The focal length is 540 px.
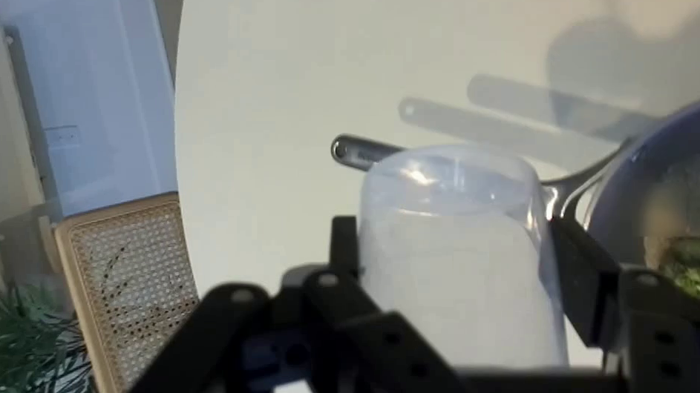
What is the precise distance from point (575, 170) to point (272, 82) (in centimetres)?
38.5

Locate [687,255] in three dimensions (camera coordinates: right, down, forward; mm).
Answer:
(219, 38, 355)

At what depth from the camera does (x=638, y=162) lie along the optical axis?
1.007 feet

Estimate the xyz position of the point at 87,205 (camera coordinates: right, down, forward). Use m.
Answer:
(-0.968, 0.034, 2.013)

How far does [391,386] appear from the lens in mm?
84

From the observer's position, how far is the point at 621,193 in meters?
0.337

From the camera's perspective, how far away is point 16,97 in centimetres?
187.9

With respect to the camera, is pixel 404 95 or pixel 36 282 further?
pixel 36 282

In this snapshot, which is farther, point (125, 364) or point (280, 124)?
point (125, 364)

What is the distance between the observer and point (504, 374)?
0.097 metres

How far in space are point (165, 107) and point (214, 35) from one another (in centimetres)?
162.7

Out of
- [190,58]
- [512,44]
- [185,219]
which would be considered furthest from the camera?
[185,219]

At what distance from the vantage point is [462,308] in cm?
14.9

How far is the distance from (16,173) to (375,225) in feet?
6.770

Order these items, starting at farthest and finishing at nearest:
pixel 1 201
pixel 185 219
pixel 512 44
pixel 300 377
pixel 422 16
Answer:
pixel 1 201
pixel 185 219
pixel 422 16
pixel 512 44
pixel 300 377

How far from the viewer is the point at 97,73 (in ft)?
6.841

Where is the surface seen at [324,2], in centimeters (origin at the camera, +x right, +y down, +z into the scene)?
(-2.7, -20.9, 58.4)

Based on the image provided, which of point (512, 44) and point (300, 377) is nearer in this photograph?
point (300, 377)

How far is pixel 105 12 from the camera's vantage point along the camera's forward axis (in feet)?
6.981

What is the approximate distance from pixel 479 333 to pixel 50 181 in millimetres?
2103

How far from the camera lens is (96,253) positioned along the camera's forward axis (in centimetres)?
106.8

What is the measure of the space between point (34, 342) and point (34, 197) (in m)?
0.576

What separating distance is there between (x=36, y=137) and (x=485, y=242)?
2107 mm
